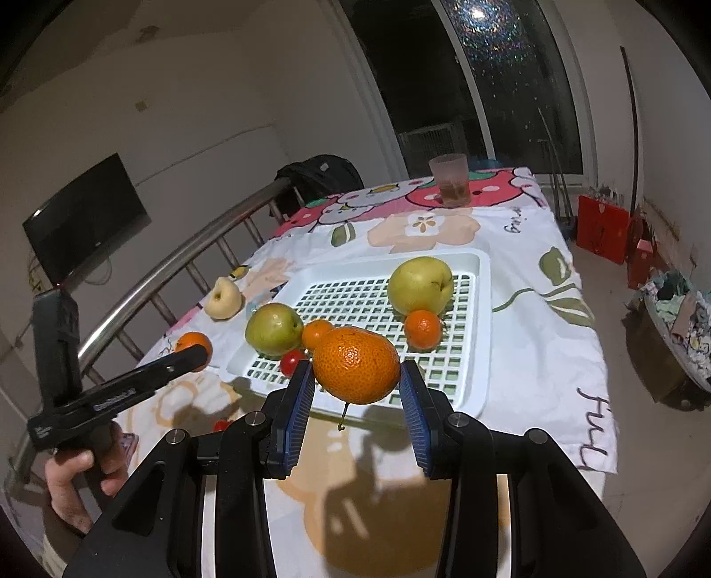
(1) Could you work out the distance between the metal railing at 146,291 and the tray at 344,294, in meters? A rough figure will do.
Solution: About 0.54 m
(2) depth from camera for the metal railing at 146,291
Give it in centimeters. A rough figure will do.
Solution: About 56 cm
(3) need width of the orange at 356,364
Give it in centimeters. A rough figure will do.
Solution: About 4 cm
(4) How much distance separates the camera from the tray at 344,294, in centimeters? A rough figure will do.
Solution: About 41 cm
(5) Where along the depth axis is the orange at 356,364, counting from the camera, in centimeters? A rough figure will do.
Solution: About 10 cm
